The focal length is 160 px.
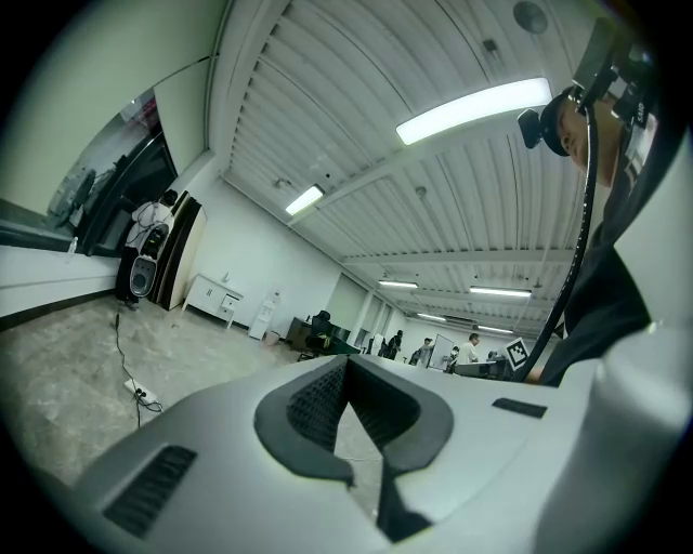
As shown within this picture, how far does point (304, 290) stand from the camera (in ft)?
14.730

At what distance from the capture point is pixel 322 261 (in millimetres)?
4830

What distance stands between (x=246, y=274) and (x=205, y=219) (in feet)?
4.963

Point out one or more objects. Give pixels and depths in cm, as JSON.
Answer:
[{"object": "sink cabinet", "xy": [211, 294], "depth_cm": 264.6}]

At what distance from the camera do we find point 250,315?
3553 mm

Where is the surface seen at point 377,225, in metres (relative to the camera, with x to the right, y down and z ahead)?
(0.551, -0.969, 2.984)

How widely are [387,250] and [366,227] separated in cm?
80.9

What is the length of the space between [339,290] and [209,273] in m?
3.698

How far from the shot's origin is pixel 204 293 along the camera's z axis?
8.363 feet

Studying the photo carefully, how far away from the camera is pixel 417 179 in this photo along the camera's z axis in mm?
1765

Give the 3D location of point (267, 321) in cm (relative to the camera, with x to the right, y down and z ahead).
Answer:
(-181.3, 102.4, 342.5)

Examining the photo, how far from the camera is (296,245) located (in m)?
4.276

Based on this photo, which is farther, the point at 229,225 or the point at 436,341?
the point at 436,341

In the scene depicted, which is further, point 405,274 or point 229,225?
point 405,274

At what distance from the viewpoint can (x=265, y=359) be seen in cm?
245.8

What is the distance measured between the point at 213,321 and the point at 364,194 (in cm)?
377.2

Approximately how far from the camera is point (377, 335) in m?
4.570

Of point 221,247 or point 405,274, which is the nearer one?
point 221,247
